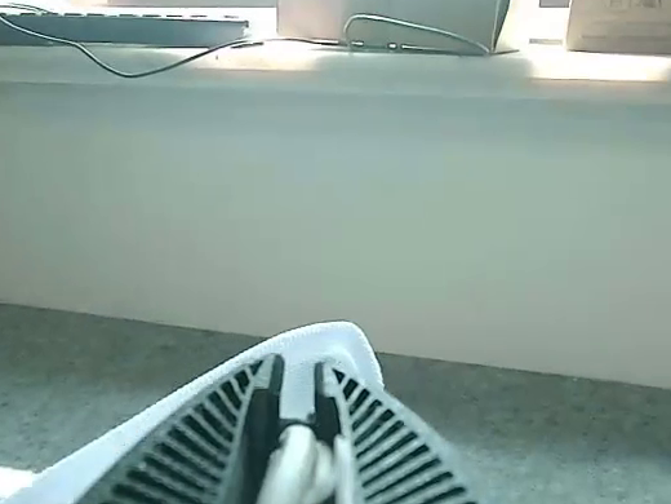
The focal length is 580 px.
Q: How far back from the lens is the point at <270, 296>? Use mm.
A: 565
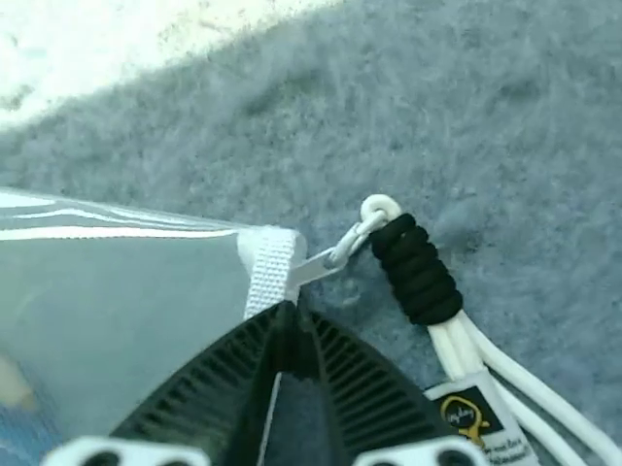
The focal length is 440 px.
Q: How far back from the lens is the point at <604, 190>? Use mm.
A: 141
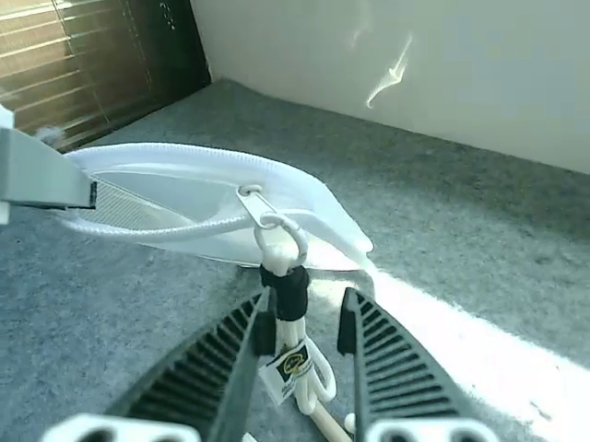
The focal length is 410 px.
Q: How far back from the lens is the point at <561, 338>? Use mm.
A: 283
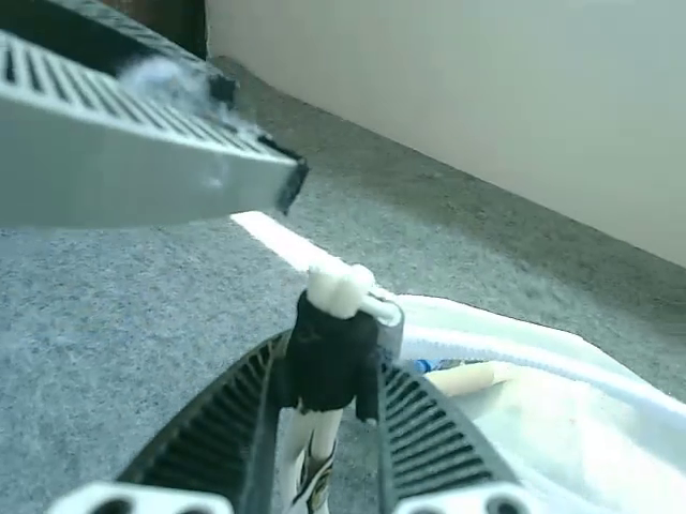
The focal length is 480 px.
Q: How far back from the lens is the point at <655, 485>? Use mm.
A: 249
